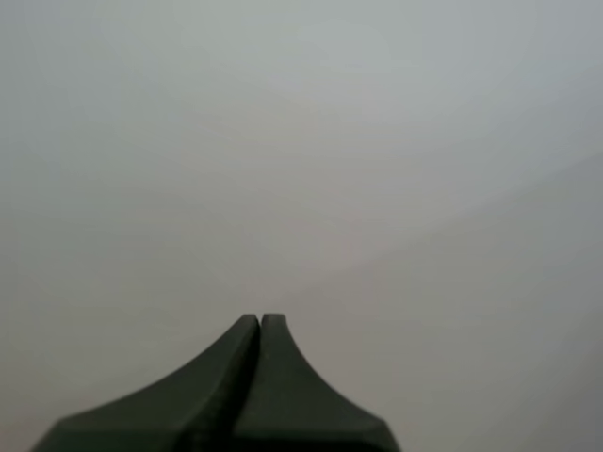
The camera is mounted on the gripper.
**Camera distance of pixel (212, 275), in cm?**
33.5

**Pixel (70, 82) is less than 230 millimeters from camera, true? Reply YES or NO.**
NO

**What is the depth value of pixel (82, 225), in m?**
0.324

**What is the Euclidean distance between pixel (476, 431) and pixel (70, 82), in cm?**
50.8

